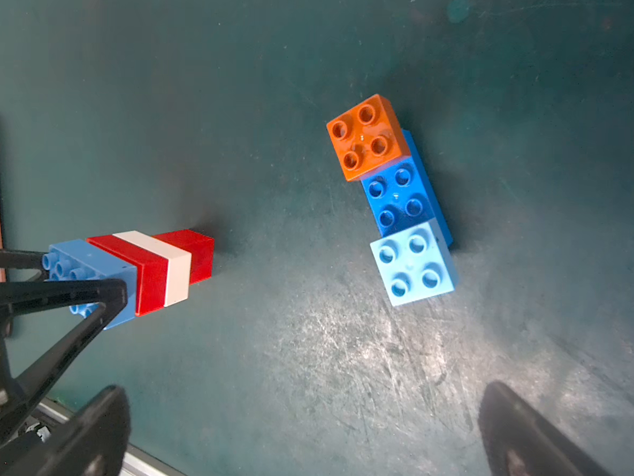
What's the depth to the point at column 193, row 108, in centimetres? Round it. 28 cm
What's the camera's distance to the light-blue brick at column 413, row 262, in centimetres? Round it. 18 cm
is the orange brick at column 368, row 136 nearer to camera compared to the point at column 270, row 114 yes
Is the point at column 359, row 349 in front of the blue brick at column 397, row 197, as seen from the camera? no
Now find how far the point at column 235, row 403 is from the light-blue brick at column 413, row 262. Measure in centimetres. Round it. 20 cm
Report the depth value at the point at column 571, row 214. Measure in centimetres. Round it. 18 cm
